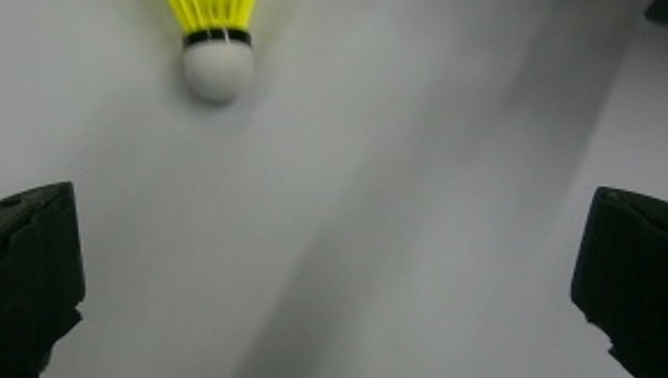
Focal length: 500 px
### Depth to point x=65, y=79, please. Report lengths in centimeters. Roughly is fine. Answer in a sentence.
Point x=65, y=79 appears at a camera distance of 19 centimeters.

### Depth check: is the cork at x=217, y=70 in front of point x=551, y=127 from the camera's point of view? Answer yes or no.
yes

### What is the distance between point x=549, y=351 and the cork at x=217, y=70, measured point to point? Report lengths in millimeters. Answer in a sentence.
The distance from point x=549, y=351 to the cork at x=217, y=70 is 162 millimeters.

